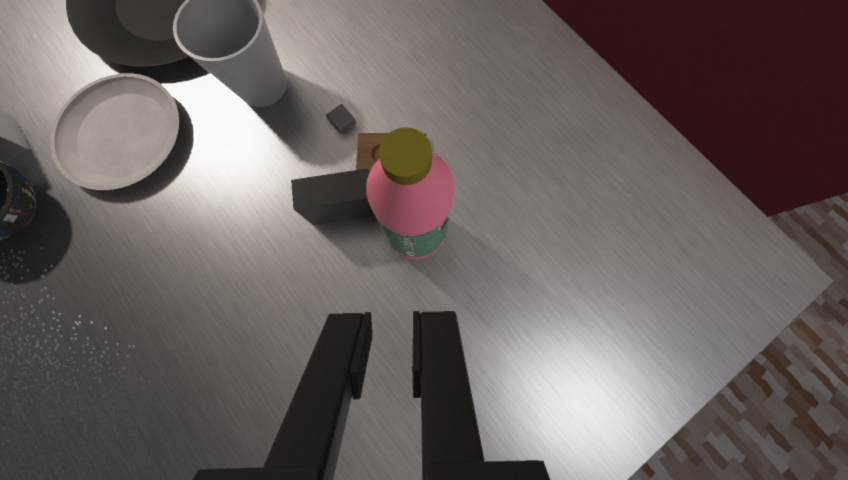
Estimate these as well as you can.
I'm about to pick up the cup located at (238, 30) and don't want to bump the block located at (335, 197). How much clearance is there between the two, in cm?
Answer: ~12 cm
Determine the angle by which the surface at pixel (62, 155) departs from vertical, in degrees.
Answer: ~49 degrees
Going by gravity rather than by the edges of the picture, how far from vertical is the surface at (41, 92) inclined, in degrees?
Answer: ~90 degrees
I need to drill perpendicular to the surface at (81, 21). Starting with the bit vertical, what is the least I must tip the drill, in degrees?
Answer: ~17 degrees
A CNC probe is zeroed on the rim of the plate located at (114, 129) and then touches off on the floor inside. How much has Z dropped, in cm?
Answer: ~1 cm
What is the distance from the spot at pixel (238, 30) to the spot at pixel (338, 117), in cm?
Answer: ~13 cm
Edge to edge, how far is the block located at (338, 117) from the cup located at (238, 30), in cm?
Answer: ~6 cm
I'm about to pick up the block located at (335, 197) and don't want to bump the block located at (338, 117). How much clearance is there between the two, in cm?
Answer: ~7 cm
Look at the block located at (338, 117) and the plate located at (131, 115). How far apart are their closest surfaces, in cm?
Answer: ~16 cm
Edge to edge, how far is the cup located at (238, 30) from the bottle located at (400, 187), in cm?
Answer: ~18 cm
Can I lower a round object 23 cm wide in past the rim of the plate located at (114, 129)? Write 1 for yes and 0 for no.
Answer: 0
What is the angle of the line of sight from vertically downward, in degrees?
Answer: ~12 degrees
